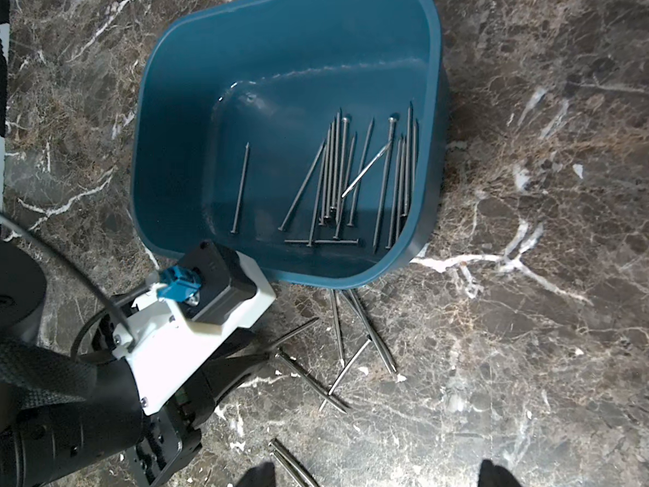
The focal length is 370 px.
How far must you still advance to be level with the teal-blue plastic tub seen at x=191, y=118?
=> About 27.8 centimetres
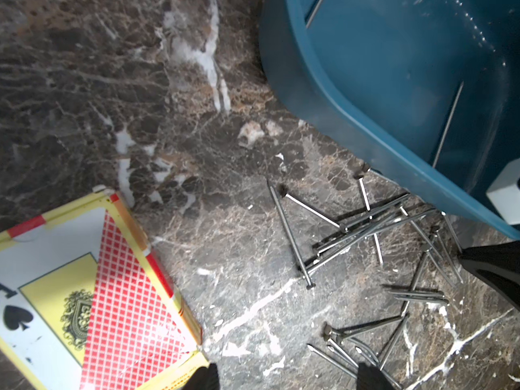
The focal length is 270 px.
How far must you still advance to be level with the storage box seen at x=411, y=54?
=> About 16.9 centimetres
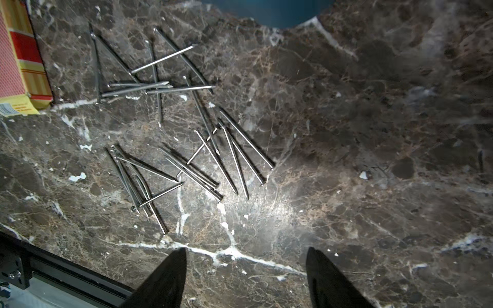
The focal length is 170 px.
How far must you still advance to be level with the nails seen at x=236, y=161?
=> About 8.9 centimetres
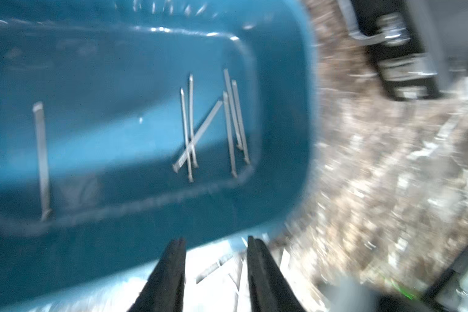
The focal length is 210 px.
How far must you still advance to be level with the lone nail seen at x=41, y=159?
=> About 6.1 centimetres
